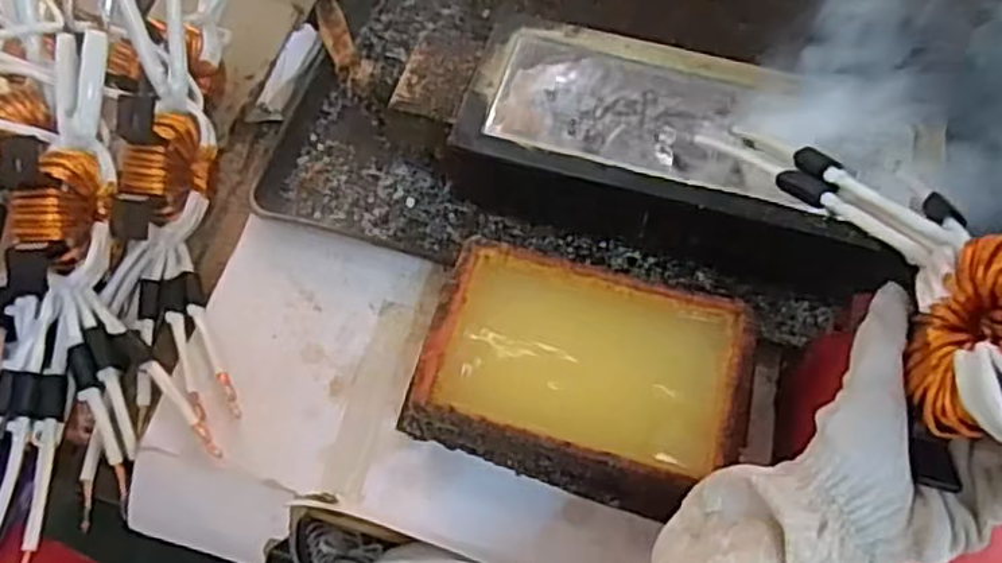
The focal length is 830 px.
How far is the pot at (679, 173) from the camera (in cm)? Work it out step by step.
Opposite edges: (465, 95), (969, 236)
Physical size ≈ 39.2 cm
Size in pixels = √((969 - 465)² + (236 - 95)²) = 523 px
Distance = focal length · physical size / size in pixels = 830 · 39.2 / 523 = 62.2 cm
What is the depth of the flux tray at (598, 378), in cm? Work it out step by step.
Opposite edges: (430, 326), (746, 433)
Physical size ≈ 22.0 cm
Size in pixels = √((746 - 430)² + (433 - 326)²) = 334 px
Distance = focal length · physical size / size in pixels = 830 · 22.0 / 334 = 54.7 cm
